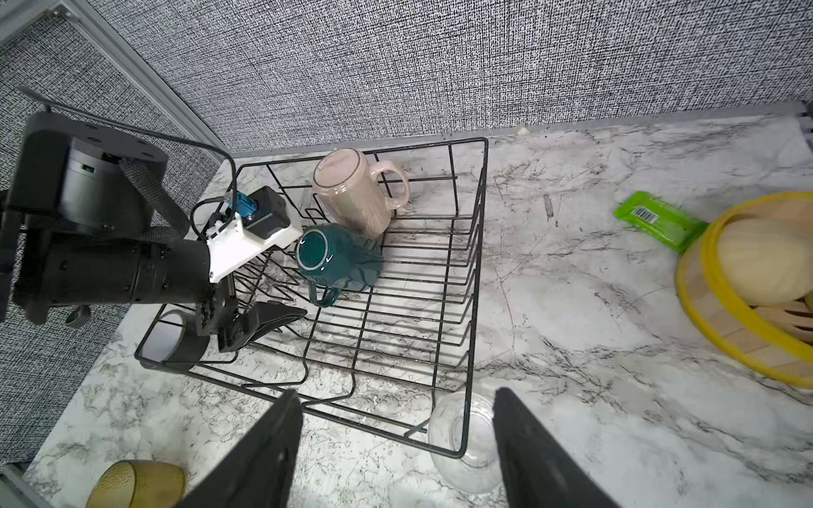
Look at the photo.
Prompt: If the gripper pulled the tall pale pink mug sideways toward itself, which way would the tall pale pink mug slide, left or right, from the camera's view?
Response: right

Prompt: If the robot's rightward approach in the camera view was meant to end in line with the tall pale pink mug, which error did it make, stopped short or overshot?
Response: overshot

